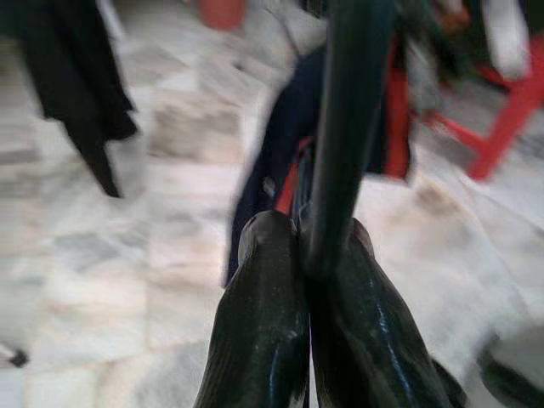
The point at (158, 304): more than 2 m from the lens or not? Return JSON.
{"estimate": false}

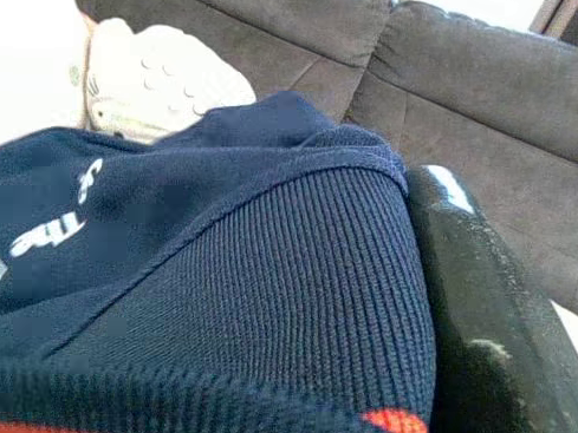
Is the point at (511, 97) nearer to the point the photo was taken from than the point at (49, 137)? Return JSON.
{"estimate": false}

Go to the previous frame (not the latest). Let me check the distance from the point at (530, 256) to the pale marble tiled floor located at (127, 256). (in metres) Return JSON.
{"estimate_m": 1.039}

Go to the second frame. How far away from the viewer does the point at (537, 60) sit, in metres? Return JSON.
{"estimate_m": 0.869}

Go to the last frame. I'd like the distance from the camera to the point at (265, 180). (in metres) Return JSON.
{"estimate_m": 0.076}

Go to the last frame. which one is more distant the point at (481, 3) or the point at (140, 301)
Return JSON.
{"estimate": "point at (481, 3)"}

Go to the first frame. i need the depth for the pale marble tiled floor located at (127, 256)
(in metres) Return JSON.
{"estimate_m": 0.881}

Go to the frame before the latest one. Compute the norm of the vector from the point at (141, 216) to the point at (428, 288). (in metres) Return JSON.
{"estimate_m": 0.772}

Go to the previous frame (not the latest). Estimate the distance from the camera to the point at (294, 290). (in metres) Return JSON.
{"estimate_m": 0.062}

